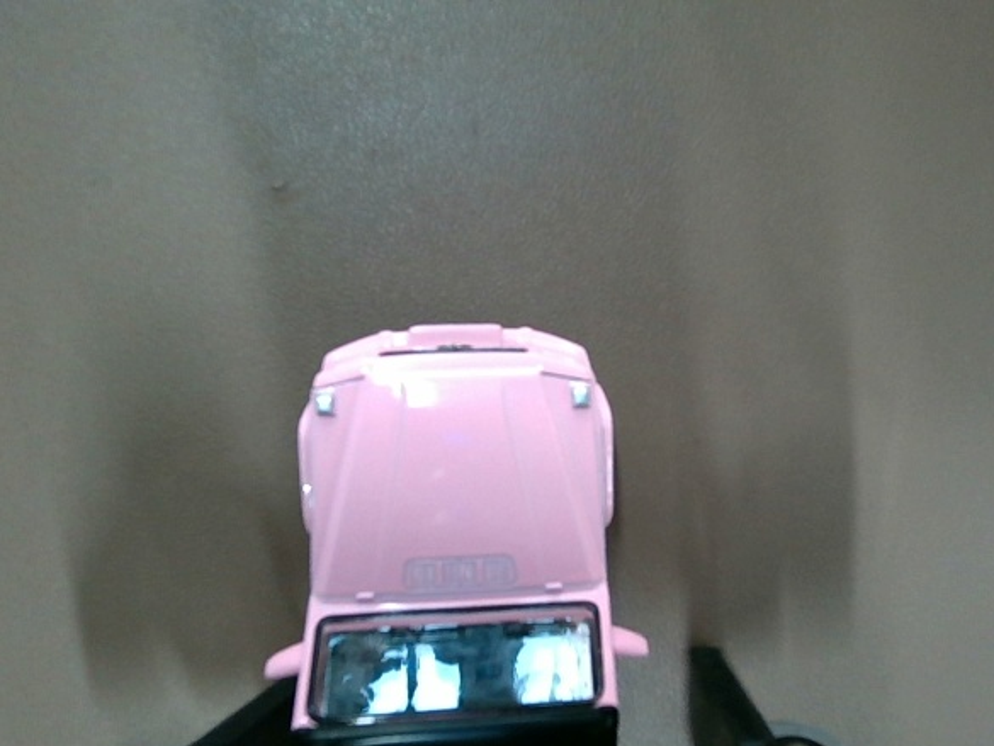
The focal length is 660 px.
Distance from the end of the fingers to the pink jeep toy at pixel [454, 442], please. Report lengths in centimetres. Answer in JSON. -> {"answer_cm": 8.3}
